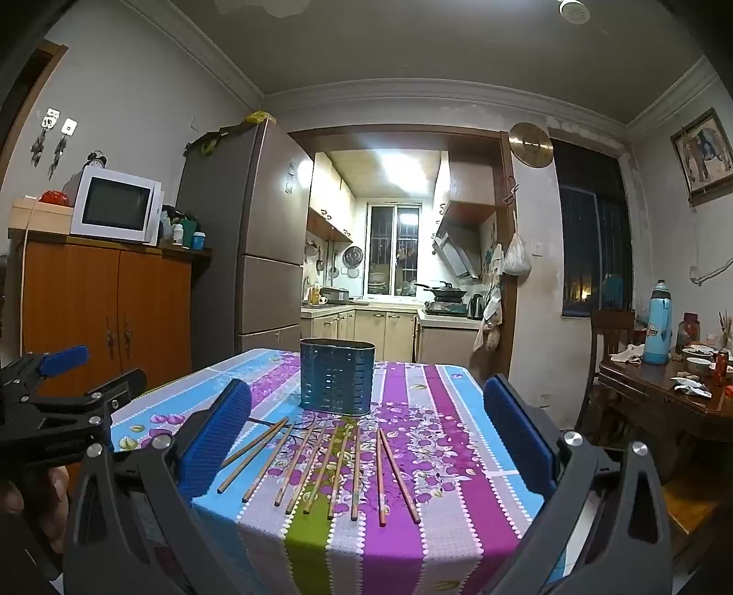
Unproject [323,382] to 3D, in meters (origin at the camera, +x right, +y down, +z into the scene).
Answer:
(-0.085, 0.154, 0.523)

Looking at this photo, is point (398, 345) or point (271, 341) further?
point (398, 345)

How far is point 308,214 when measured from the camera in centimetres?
245.4

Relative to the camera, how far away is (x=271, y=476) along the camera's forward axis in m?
0.30

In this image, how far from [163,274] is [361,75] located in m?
1.81

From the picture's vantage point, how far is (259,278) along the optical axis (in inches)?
47.85

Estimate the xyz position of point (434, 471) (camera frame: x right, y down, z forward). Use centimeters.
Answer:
(9.4, 23.8, 33.8)

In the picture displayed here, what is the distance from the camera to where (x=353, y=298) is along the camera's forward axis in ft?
12.67

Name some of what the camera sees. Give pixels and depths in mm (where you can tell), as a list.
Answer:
- table (463,540)
- dark blue perforated utensil holder (336,380): 519 mm

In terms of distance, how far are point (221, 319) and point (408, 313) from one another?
2.51 metres

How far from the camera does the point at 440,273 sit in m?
3.65

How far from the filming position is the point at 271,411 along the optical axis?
0.51 m

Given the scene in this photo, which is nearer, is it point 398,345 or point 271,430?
point 271,430

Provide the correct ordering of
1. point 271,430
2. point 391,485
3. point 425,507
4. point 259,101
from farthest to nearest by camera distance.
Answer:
point 259,101, point 271,430, point 391,485, point 425,507

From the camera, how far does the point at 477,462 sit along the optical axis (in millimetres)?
353

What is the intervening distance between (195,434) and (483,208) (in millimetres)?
2200

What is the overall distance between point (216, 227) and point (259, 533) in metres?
1.28

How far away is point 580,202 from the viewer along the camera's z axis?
1.52 m
